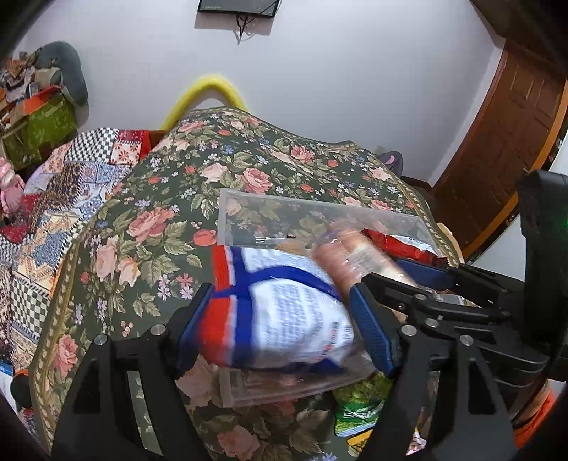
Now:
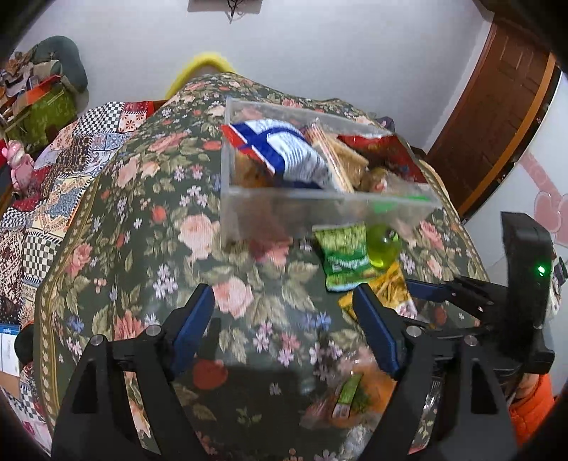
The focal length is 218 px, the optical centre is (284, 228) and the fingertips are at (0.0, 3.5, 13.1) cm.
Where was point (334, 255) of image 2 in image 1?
[348, 405]
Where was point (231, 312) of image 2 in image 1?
[238, 456]
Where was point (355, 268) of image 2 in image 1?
[367, 418]
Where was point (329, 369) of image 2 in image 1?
out of view
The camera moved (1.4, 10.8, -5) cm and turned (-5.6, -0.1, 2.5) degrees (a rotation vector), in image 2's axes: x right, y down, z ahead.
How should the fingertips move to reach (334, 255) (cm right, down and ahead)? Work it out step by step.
Same point in image 1: (348, 405)
Lens distortion: too large to triangulate
Depth by eye ≈ 19.5 cm
Right of the camera = (x - centre x) * depth / focal length = (334 - 284) * 19.5 / 218 = 4.5 cm
Down from the camera = (y - centre y) * depth / focal length = (255 - 228) * 19.5 / 218 = 2.4 cm
From the fingertips = (right, down, depth) - fingertips = (4.5, 2.4, 19.5) - (0.0, 3.5, 13.1) = (4.5, -1.1, 6.4) cm
Would closing now pinch that exact spot? no
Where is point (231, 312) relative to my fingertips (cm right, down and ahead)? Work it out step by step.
Same point in image 1: (238, 456)
Lens distortion: too large to triangulate
Depth by eye ≈ 16.5 cm
Right of the camera ≈ -4.3 cm
Down from the camera ≈ 6.8 cm
From the fingertips = (right, down, depth) - fingertips = (-4.3, 6.8, 16.5) - (0.0, 3.5, 13.1) = (-4.3, 3.3, 3.4) cm
Would closing now pinch that exact spot? no
